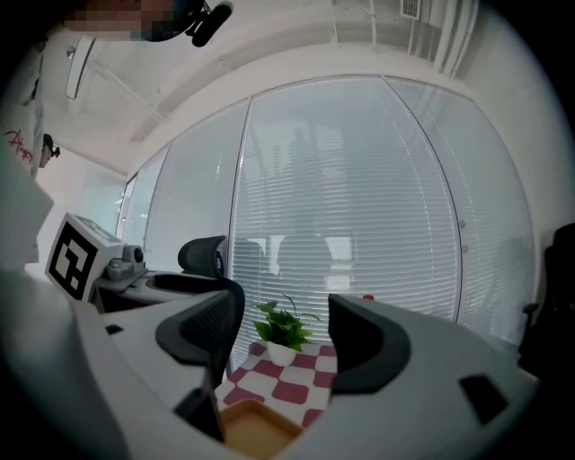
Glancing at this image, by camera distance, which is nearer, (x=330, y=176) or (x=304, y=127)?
(x=330, y=176)

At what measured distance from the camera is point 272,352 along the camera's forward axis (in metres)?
0.320

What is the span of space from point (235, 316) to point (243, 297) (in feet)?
0.214

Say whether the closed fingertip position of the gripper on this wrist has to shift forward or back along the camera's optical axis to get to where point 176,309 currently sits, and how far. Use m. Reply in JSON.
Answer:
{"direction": "back", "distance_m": 0.057}

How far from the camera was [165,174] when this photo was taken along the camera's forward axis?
1.043m

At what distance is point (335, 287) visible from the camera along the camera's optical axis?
1.590ft

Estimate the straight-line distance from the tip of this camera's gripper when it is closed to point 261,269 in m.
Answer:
0.509

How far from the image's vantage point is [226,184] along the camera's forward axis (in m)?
0.738

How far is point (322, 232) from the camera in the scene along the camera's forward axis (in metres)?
0.538

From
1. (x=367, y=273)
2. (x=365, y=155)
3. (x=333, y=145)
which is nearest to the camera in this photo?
(x=367, y=273)

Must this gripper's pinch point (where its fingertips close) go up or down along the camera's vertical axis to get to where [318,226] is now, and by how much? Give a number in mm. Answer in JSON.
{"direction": "up", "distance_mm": 64}

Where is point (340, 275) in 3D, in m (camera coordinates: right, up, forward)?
(0.229, -0.178, 0.488)

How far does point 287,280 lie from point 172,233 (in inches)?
34.78

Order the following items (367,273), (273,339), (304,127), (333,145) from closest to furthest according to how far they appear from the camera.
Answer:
(273,339)
(367,273)
(333,145)
(304,127)

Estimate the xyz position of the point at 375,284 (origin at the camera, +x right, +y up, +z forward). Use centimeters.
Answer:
(36.0, -21.0, 43.7)

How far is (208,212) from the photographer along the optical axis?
74.4 centimetres

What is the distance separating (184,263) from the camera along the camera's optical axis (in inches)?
22.28

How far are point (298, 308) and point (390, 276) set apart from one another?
0.387 m

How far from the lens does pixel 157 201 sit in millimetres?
1007

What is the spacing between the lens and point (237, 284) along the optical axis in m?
0.418

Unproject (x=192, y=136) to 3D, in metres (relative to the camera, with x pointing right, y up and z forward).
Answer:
(-0.853, 0.905, 1.018)

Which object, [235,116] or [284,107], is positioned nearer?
[284,107]

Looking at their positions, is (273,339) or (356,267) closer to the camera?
(273,339)

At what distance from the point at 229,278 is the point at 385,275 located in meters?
0.683

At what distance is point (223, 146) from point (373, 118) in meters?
0.956

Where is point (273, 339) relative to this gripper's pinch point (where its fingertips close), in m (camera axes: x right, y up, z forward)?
(-0.015, -0.265, 0.224)

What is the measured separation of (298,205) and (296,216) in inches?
2.13
